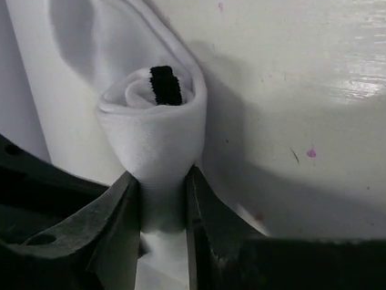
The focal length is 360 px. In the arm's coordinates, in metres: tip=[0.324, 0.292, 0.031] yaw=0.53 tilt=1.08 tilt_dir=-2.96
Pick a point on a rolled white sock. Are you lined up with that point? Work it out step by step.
Rolled white sock: pixel (152, 118)
Where the gripper would land, going straight down: (204, 159)
Error right in the image ≈ 0.009 m, ignoring height (the point only appears left of the landing spot because of the viewpoint)
Error up in the image ≈ 0.034 m
Image right, in the arm's axes = (cos(yaw), sin(yaw)) = (cos(0.53), sin(0.53)) = (0.863, 0.506)
Image up, in the arm's axes = (-sin(yaw), cos(yaw)) = (-0.506, 0.863)
Move = error right × image right + error up × image up = 0.009 × (0.863, 0.506) + 0.034 × (-0.506, 0.863) = (-0.009, 0.034) m
New position = tip + move = (0.324, 0.292) + (-0.009, 0.034) = (0.315, 0.326) m
Length of the move = √((-0.009)² + 0.034²) = 0.035 m
Lined up (within 0.02 m)? 0.035 ≥ 0.02, so no
